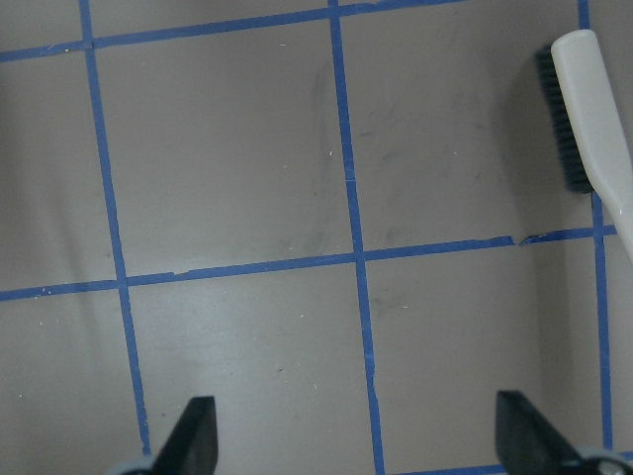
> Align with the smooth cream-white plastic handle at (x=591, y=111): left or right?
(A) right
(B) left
(A)
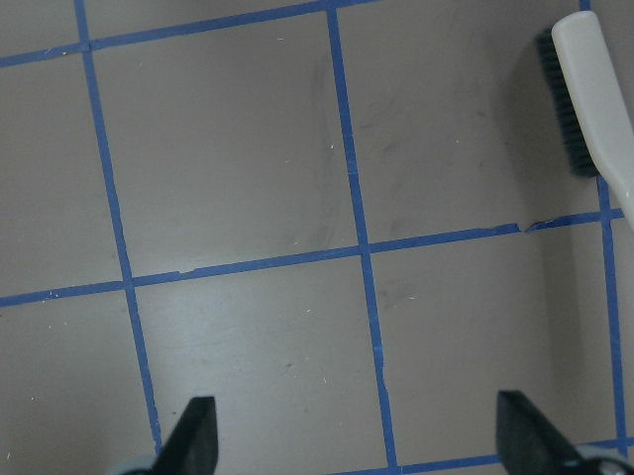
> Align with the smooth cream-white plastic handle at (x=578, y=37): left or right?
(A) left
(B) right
(B)
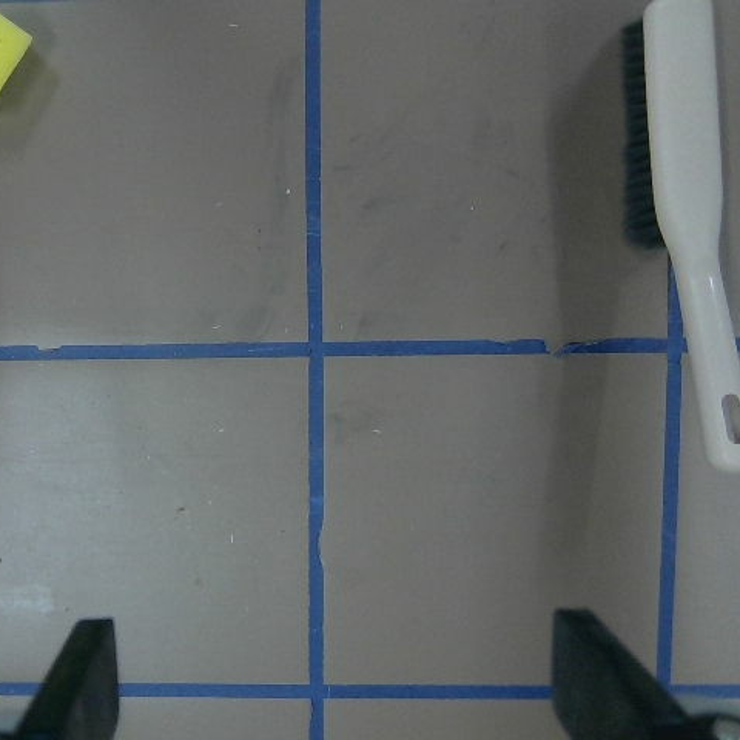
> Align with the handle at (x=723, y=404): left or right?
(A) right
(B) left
(A)
